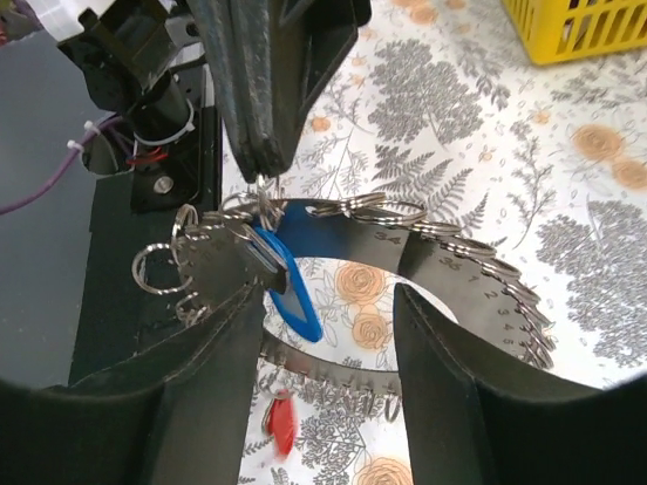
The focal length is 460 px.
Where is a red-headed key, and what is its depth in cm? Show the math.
Position in the image: (280, 418)
Opposite edges: (275, 398), (288, 455)
Span in pixels = √((288 - 275)² + (455 - 398)²) = 58 px
True span ≈ 3.8 cm
Depth = focal length × true span / span in pixels = 460 × 3.8 / 58 = 30.1 cm
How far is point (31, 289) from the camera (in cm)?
41.3
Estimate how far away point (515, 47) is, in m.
0.46
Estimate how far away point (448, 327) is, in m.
0.10
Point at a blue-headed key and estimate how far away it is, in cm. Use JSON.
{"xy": [292, 291], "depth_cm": 15.5}
